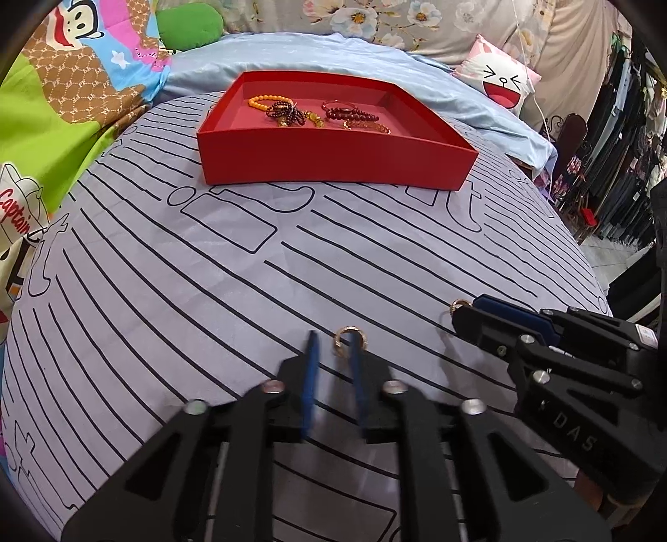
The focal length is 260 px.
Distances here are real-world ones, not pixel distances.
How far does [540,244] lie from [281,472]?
0.313 metres

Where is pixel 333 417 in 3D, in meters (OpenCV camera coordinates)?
(0.000, 0.070, 0.109)

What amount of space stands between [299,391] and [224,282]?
3.42 inches

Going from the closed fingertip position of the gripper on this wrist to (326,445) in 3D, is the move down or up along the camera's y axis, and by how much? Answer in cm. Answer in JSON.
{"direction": "down", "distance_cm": 4.7}

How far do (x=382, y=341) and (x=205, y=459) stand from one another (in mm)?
107

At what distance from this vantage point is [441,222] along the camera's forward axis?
20.2cm

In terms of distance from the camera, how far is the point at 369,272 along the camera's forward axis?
161mm

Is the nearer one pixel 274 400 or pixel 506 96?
pixel 274 400

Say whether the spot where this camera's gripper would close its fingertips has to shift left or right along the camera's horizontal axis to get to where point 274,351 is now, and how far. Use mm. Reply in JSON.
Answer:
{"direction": "left", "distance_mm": 30}

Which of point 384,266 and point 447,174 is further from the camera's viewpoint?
point 447,174

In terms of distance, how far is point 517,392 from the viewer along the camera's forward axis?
0.071 metres

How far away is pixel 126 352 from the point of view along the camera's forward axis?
0.340 feet

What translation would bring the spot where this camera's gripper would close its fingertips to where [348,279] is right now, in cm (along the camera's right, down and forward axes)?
(0.9, -3.0, 2.5)

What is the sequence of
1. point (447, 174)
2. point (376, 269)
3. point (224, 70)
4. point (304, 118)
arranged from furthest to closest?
point (224, 70)
point (304, 118)
point (447, 174)
point (376, 269)

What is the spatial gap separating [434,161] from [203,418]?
233 mm

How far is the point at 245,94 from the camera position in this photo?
303mm

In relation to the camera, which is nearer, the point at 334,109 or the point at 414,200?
the point at 414,200

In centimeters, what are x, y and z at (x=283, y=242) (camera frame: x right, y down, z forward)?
(-3.3, -1.9, 16.4)

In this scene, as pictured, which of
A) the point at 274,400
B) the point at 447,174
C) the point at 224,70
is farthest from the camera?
the point at 224,70

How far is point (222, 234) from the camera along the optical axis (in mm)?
160

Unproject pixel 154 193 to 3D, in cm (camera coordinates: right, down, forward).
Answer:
(-15.4, -6.7, 17.4)

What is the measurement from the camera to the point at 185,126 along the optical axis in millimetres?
250

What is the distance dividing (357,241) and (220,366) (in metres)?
0.117

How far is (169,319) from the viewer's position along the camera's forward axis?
0.121 meters

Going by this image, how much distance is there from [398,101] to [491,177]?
0.180m

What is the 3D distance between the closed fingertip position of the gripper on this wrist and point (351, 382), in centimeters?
2.5

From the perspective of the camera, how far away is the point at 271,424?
0.065m
